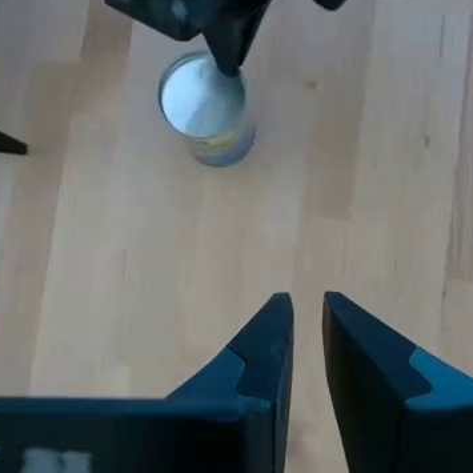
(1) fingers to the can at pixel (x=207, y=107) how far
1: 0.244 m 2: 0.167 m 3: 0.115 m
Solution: 1
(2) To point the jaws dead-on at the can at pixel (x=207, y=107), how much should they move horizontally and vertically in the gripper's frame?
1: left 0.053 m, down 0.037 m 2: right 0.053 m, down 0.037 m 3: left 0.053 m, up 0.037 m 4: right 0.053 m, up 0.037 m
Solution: 3
